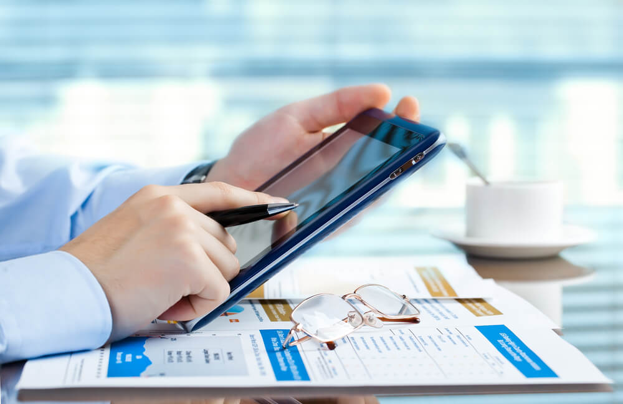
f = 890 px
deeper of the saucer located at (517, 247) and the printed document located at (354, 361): saucer
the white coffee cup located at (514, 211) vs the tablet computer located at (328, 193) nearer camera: tablet computer
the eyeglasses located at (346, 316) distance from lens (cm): 53
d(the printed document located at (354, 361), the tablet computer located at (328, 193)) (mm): 124
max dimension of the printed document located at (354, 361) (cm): 30
